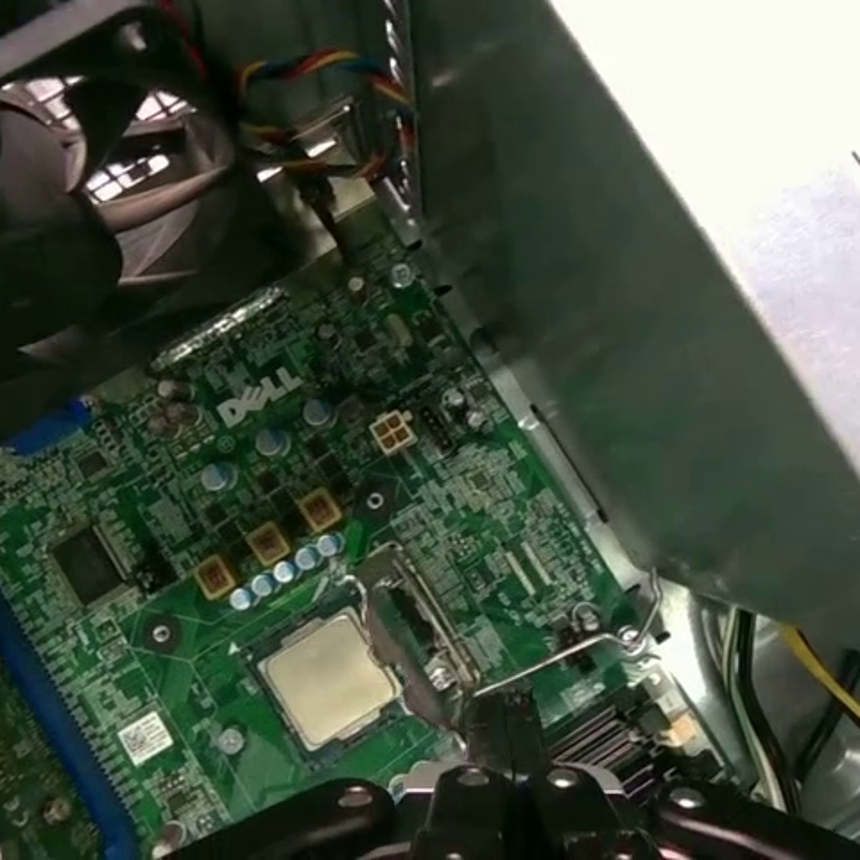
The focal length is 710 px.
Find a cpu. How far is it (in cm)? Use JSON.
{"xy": [325, 679], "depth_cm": 20.7}
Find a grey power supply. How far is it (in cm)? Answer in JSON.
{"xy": [748, 359], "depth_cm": 8.8}
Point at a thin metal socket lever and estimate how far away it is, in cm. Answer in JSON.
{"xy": [554, 656], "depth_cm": 21.4}
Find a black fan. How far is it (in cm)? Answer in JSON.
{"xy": [49, 199], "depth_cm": 11.4}
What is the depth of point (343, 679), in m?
0.207
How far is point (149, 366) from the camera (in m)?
0.217
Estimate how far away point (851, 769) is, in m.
0.225
